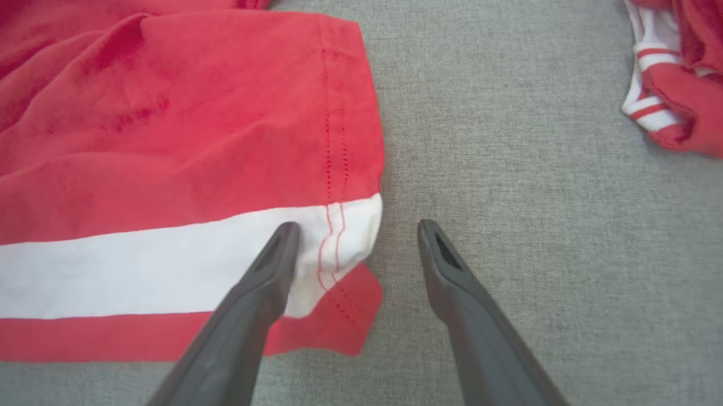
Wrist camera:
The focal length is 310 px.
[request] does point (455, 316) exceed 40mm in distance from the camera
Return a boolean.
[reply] True
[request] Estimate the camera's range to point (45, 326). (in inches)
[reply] Approximately 5.6in
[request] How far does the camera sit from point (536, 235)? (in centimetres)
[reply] Approximately 12.1cm
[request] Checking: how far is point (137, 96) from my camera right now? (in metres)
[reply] Approximately 0.161m
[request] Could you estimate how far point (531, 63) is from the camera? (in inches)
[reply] Approximately 6.0in
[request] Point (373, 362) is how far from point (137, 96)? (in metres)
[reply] Approximately 0.175m
